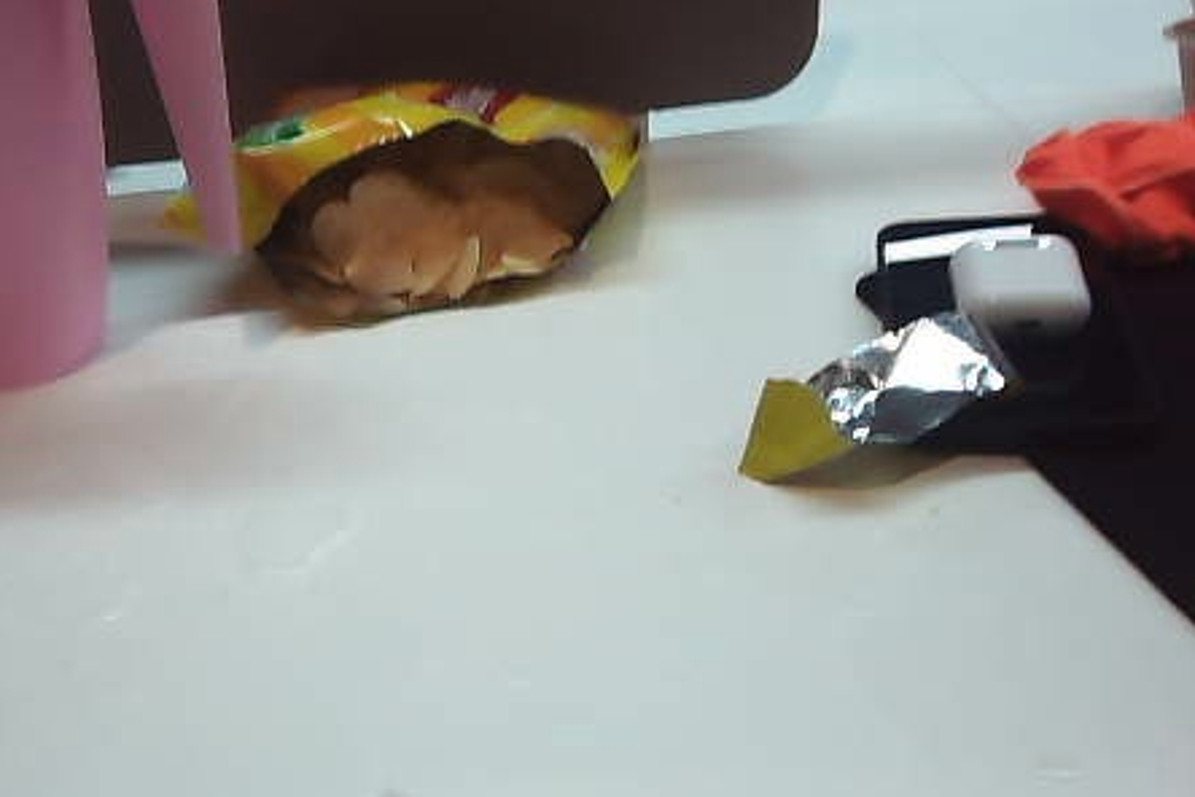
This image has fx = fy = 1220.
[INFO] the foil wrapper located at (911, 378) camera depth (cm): 39.7
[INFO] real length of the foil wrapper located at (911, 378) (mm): 85
